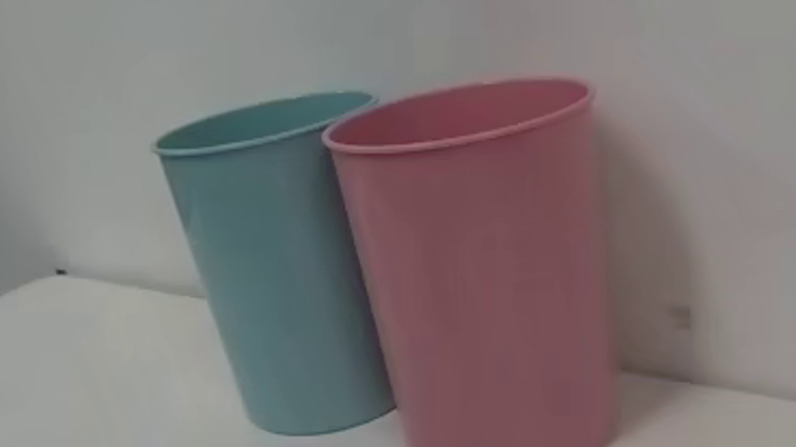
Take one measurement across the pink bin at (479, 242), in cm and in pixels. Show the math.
Physical size ≈ 14.5 cm
Edges: (373, 308), (603, 260)
Apparent size = √((603 - 373)² + (308 - 260)²) = 235 px
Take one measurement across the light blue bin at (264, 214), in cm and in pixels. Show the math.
Physical size ≈ 26.7 cm
Edges: (259, 104), (340, 429)
Apparent size = √((340 - 259)² + (429 - 104)²) = 335 px
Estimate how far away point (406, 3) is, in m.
0.620
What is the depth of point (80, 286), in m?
1.077
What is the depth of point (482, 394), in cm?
51.3
